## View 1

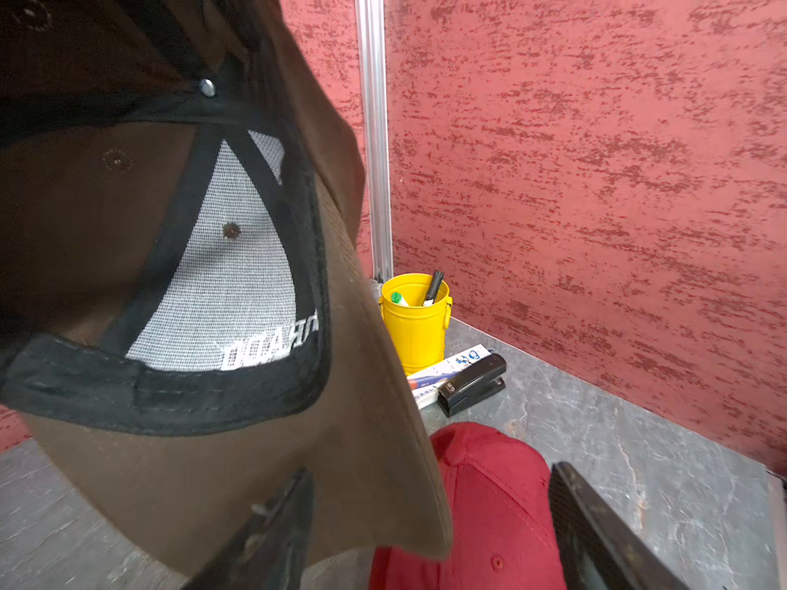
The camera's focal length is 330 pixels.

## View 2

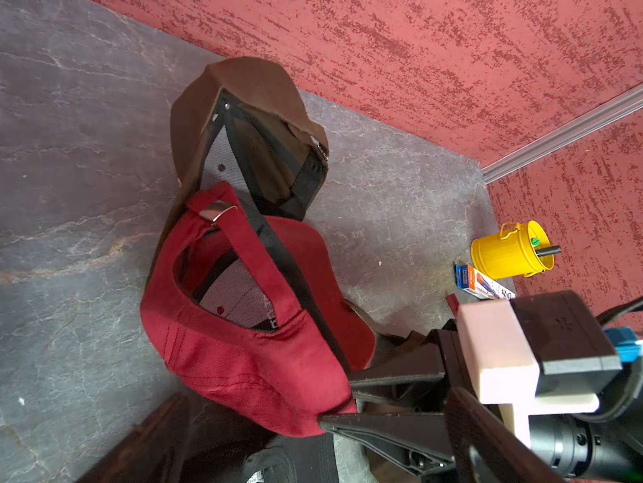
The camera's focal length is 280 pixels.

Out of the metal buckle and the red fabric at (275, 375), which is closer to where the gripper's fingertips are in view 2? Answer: The red fabric
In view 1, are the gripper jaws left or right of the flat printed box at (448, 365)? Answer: Left
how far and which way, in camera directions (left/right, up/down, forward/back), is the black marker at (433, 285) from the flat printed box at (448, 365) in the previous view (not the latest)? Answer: 2.2 centimeters to the left / 11.2 centimeters up / 0.5 centimeters back
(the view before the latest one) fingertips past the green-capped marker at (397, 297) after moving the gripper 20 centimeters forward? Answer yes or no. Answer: No
